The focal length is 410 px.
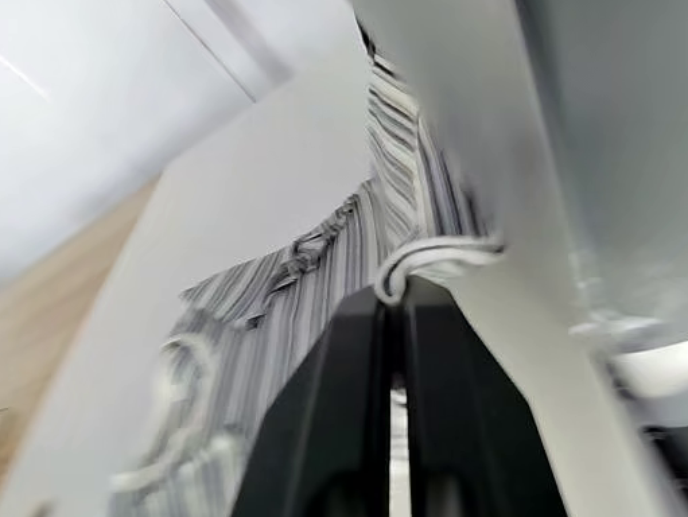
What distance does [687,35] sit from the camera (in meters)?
0.077

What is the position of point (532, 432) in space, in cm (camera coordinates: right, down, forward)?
(2.7, 2.5, 5.6)

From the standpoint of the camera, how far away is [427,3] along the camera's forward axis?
0.280 ft

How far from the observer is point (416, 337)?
70mm

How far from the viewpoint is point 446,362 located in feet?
0.214

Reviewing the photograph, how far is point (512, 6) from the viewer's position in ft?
0.254

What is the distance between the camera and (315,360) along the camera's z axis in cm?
6.9

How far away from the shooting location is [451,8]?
0.273ft

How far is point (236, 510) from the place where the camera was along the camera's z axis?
0.051 meters

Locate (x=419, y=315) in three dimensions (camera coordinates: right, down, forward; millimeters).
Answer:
(14, 11, 75)

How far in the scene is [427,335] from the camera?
7.0cm
